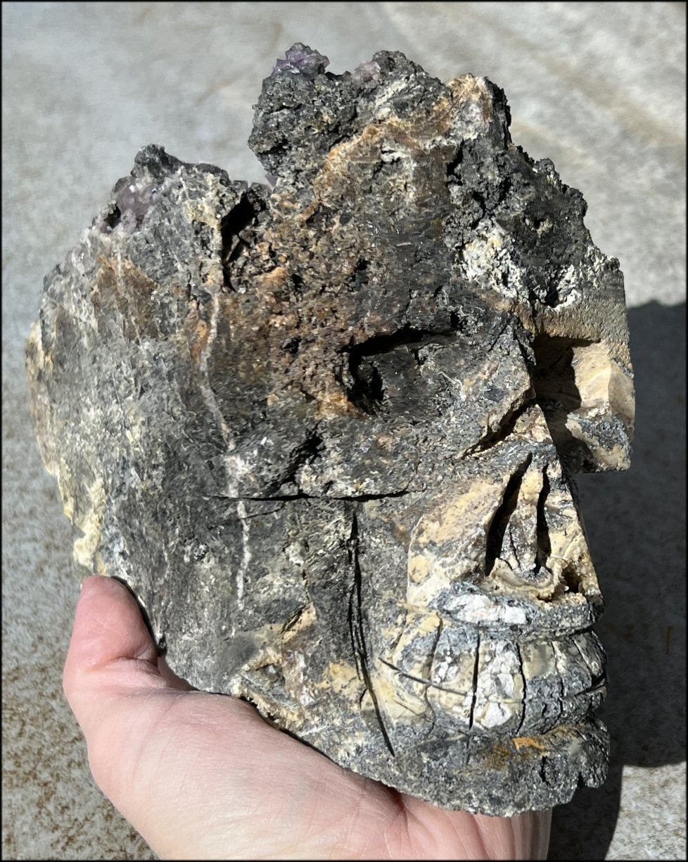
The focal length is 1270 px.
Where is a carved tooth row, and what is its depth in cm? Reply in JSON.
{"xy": [490, 680], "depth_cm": 29.1}
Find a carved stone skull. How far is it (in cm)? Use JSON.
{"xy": [353, 427], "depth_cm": 30.6}
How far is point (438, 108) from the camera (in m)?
0.302
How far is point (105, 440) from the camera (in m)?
0.335
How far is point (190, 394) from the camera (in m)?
0.303
